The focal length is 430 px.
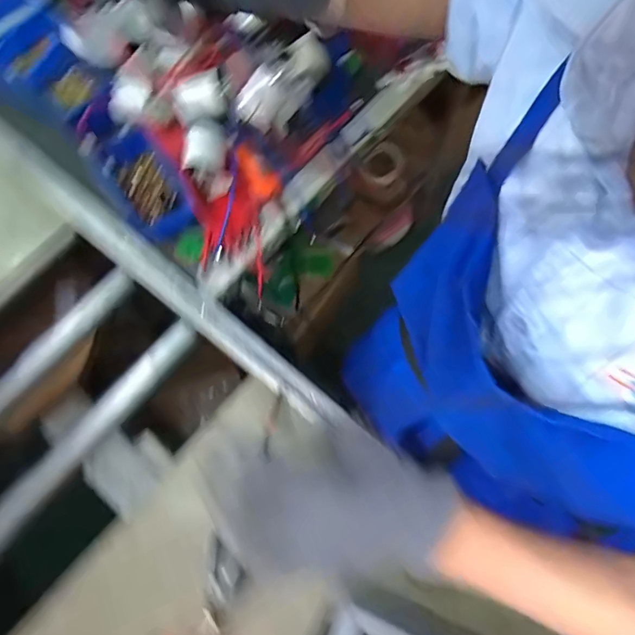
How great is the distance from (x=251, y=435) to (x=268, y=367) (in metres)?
0.10

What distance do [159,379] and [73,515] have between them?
0.27m

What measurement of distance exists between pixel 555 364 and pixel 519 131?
0.440 feet

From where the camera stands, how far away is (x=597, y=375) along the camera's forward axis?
21.8 cm

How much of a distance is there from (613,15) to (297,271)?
89.8 centimetres

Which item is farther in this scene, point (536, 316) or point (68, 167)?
point (68, 167)

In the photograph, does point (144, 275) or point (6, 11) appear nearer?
point (144, 275)

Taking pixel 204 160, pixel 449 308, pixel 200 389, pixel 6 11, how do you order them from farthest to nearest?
pixel 200 389 > pixel 6 11 > pixel 204 160 > pixel 449 308

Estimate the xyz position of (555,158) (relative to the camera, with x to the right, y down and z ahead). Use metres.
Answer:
(0.119, -0.079, 0.215)

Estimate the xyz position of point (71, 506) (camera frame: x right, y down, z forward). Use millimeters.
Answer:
(-402, 308, 705)

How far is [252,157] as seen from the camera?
69.4cm

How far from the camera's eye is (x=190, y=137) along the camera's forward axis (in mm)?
651

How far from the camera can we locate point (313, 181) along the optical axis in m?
0.72

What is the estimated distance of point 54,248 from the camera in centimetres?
75.0

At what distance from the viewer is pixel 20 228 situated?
2.776 ft

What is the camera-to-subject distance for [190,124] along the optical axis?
0.68 m

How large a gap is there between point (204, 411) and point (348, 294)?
590 millimetres

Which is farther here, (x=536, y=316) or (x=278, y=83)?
(x=278, y=83)

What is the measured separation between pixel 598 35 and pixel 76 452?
71.9cm

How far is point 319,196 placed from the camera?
727 millimetres

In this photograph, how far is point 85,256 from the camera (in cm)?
82.7

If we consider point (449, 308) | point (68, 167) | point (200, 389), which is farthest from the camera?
point (200, 389)

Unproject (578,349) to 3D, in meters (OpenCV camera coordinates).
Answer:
(0.136, 0.017, 0.224)
